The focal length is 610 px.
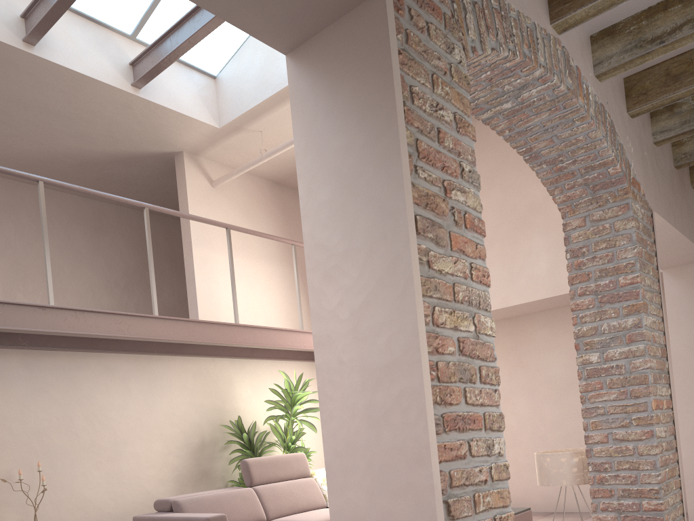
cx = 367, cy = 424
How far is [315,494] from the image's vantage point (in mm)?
5971

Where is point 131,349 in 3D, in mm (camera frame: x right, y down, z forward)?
(-2221, -710, 5765)

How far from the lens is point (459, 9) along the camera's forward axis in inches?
77.5

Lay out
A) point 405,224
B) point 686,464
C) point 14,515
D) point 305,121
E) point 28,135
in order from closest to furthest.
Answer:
point 405,224 → point 305,121 → point 14,515 → point 686,464 → point 28,135

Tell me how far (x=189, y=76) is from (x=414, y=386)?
5689mm

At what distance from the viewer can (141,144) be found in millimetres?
6320

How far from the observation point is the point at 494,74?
244 centimetres

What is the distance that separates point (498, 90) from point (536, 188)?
12.4 ft

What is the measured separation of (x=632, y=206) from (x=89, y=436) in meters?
4.59

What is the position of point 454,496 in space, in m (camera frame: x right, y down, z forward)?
(0.24, 0.20, 1.70)

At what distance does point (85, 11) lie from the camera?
5090mm

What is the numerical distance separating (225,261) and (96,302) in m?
1.84

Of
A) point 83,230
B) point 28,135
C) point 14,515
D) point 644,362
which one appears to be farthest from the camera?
point 83,230

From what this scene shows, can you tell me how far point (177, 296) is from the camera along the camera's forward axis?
8.36 m

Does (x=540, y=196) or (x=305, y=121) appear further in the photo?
(x=540, y=196)

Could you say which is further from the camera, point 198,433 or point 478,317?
point 198,433

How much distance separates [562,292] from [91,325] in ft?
13.9

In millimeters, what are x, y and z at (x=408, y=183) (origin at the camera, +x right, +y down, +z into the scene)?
(108, -645, 1644)

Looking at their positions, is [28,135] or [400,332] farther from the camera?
[28,135]

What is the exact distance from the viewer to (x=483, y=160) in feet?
21.2

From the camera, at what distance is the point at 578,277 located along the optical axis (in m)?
3.56

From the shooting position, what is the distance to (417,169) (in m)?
1.70

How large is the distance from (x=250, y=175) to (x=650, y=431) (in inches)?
225
